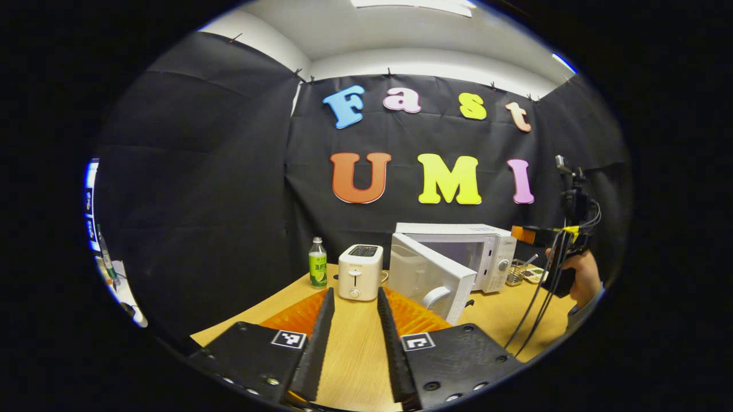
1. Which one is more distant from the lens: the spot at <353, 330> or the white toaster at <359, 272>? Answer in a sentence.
Of the pair the spot at <353, 330> and the white toaster at <359, 272>, the one farther out is the white toaster at <359, 272>.
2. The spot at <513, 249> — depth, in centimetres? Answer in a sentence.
The spot at <513, 249> sits 40.7 centimetres from the camera.
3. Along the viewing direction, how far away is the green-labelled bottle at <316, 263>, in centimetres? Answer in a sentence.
From the viewpoint of this photo, the green-labelled bottle at <316, 263> is 52.8 centimetres away.
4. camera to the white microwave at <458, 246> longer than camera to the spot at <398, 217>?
nope
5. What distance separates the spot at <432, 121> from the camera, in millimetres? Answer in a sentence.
The range from the camera to the spot at <432, 121> is 836 millimetres.
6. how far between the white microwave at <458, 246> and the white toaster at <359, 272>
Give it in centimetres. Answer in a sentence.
distance from the white microwave at <458, 246> to the white toaster at <359, 272> is roughly 30.8 centimetres
